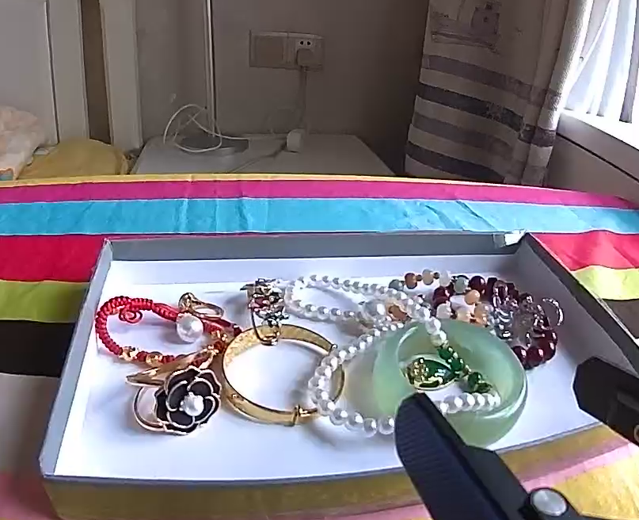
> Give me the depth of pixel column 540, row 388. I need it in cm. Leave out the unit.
24
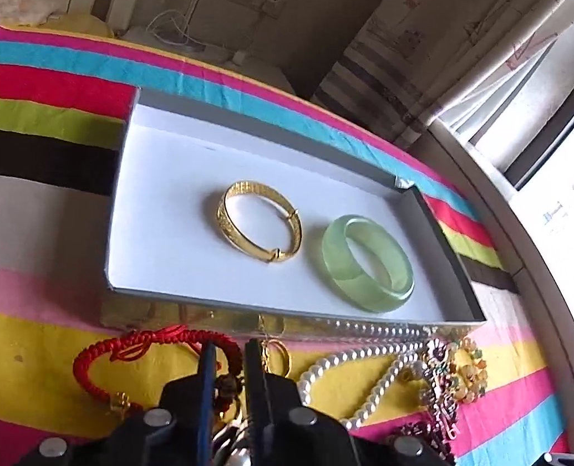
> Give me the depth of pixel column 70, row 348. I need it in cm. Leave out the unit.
11
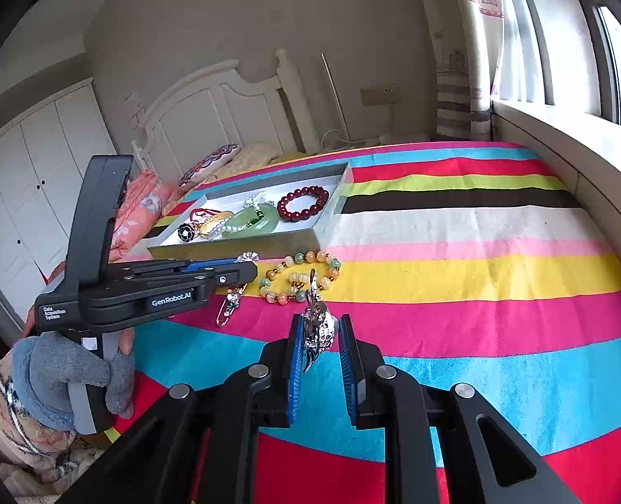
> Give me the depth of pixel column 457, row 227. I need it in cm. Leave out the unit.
21
